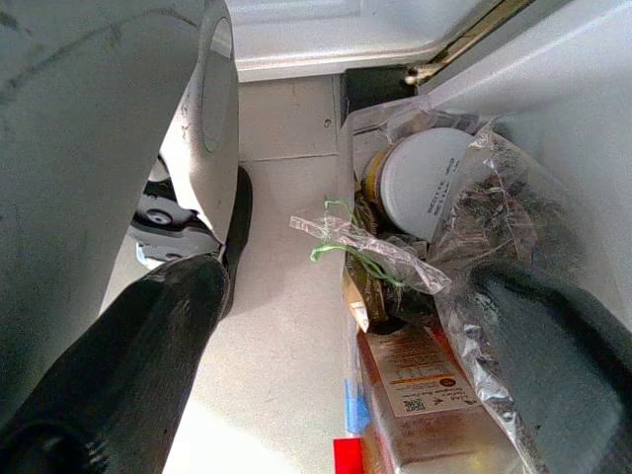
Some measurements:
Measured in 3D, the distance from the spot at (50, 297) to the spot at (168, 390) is 3.4 centimeters.
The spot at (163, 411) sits 6.8 centimeters from the camera.
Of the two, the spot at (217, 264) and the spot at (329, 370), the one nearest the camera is the spot at (217, 264).
